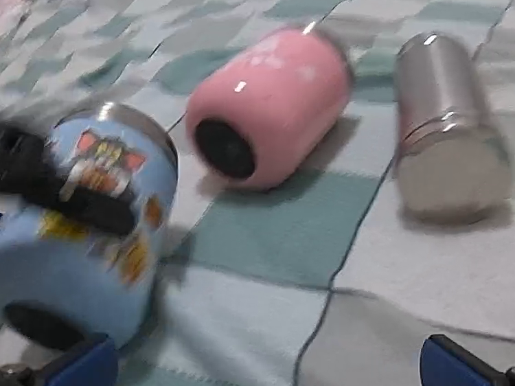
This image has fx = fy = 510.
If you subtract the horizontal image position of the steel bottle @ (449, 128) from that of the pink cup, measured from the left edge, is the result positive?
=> No.
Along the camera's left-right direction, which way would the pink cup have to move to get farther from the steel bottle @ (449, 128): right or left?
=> Left.
